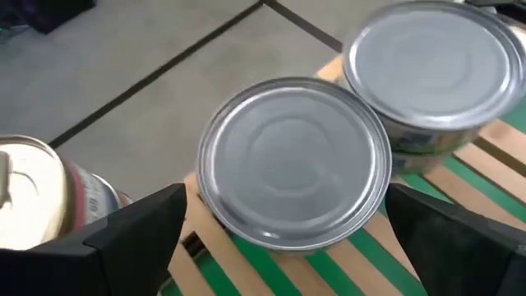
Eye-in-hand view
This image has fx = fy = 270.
(1) Is it true that the pull-tab lid seen at (34, 196) is anywhere but the left half of the image?
Solution: no
(2) In a horizontally flipped print of this photo, which half, right or left, should you tell a friend to check for the pull-tab lid seen at (34, 196)?
Solution: right
